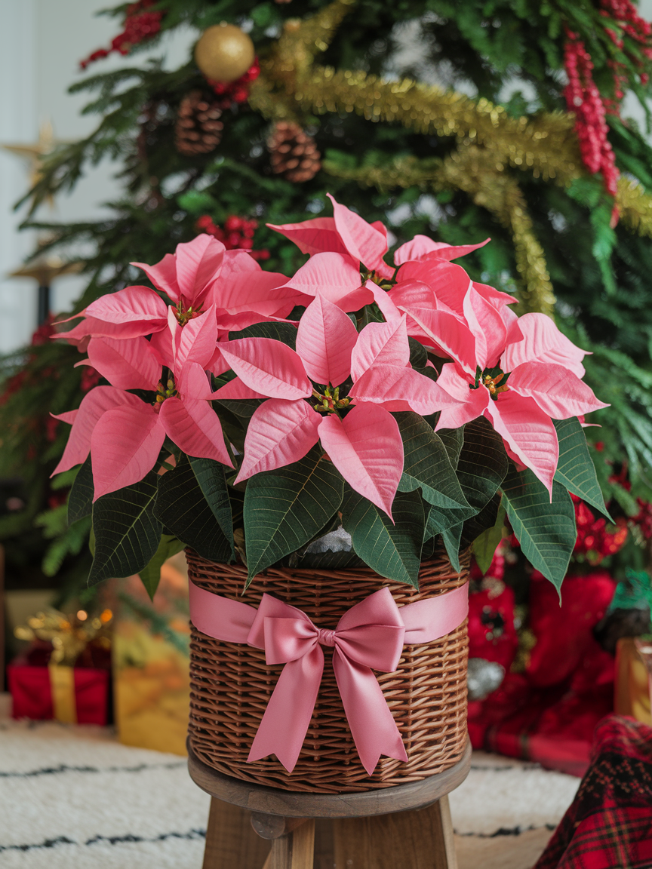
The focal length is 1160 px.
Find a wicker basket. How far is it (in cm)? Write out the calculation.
Location: (327, 733)
Edges: (192, 676), (466, 697)
Apparent size = √((466 − 192)² + (697 − 676)²) = 275 px
Real size ≈ 22.6 cm
Depth = focal length × real size / apparent size = 1160 × 22.6 / 275 = 95.3 cm
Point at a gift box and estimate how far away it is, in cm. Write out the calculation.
Location: (153, 662)
Edges: (152, 747), (165, 563)
Apparent size = √((165 − 152)² + (747 − 563)²) = 184 px
Real size ≈ 24.6 cm
Depth = focal length × real size / apparent size = 1160 × 24.6 / 184 = 155.1 cm
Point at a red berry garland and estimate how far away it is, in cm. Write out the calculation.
Location: (588, 113)
Edges: (567, 32), (611, 194)
Apparent size = √((611 − 567)² + (194 − 32)²) = 168 px
Real size ≈ 20.0 cm
Depth = focal length × real size / apparent size = 1160 × 20.0 / 168 = 138.1 cm
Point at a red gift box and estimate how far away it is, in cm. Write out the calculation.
Location: (58, 690)
Edges: (7, 679), (108, 701)
Apparent size = √((108 − 7)² + (701 − 679)²) = 103 px
Real size ≈ 14.8 cm
Depth = focal length × real size / apparent size = 1160 × 14.8 / 103 = 166.7 cm
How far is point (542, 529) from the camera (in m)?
0.93
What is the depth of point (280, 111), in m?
1.50
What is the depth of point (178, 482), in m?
0.91
